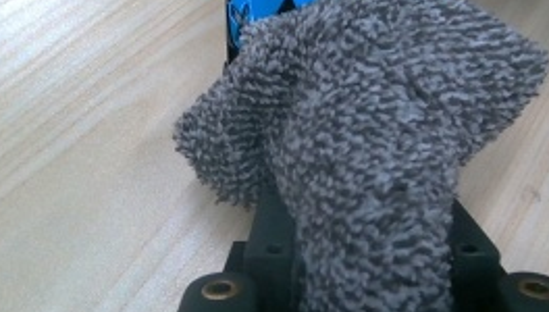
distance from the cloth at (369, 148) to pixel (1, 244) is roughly 3.8 in
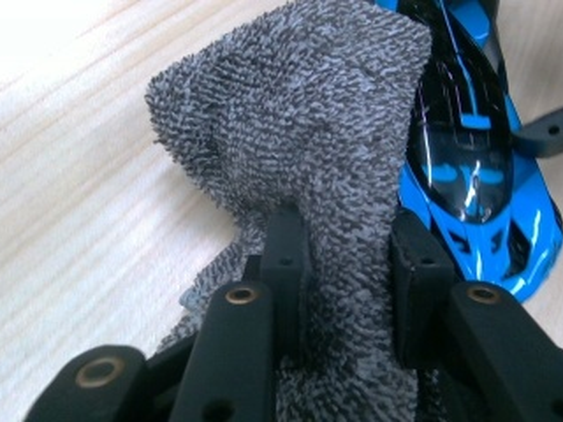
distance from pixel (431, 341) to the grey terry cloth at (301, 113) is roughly 2.1 in
